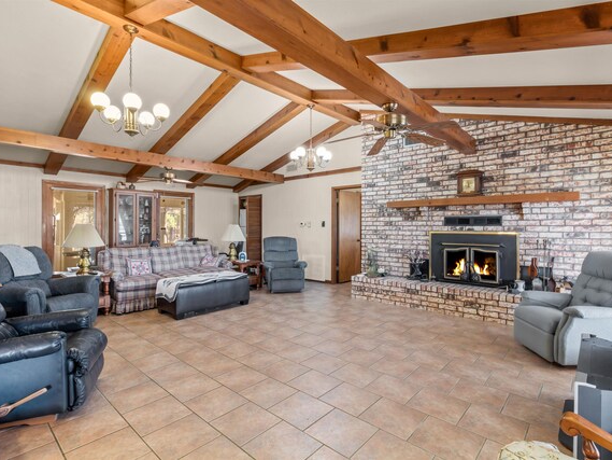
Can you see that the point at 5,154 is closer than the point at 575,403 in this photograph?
No

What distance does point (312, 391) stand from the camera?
2.61 metres

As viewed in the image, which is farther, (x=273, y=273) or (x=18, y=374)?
(x=273, y=273)

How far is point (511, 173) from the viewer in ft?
16.1

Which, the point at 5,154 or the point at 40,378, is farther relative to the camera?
the point at 5,154

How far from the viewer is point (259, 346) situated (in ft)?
11.7

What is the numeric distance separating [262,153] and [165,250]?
3093mm

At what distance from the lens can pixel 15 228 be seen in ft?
19.6

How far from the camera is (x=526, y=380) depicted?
2.85 metres

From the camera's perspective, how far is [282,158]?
8147mm

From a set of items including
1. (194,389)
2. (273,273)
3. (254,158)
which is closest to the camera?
(194,389)

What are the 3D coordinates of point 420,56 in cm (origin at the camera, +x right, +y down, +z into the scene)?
(93, -141, 272)

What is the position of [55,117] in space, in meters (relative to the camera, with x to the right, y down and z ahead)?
(-3.76, -1.68, 4.91)

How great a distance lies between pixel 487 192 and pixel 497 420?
3.74 meters

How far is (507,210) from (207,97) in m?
4.79

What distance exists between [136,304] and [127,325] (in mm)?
768

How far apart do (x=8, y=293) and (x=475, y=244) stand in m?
6.00

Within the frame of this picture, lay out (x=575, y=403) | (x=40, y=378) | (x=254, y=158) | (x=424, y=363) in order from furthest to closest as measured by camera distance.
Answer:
(x=254, y=158) → (x=424, y=363) → (x=40, y=378) → (x=575, y=403)

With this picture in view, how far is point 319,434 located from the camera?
2082 mm

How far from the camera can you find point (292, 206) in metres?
8.43

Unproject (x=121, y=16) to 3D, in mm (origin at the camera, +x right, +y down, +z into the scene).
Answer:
(-1704, -1960, 3022)

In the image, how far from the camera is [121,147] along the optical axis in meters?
6.03

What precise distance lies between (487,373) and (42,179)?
7849 mm
